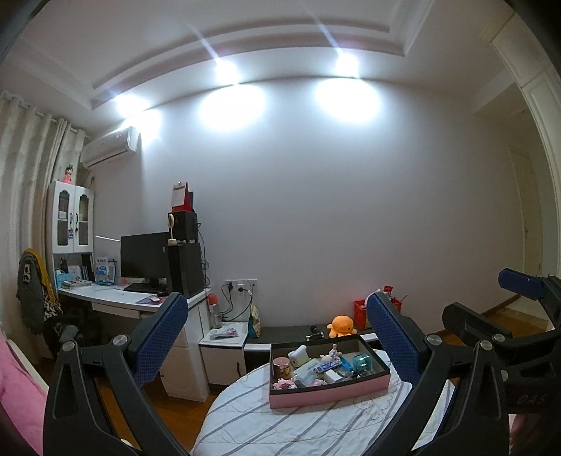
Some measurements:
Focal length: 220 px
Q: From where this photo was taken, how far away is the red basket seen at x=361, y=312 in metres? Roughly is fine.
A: 1.3 m
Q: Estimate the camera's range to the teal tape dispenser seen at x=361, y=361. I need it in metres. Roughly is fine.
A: 0.4 m
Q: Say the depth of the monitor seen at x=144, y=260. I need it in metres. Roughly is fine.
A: 1.5 m
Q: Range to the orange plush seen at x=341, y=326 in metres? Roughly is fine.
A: 1.2 m
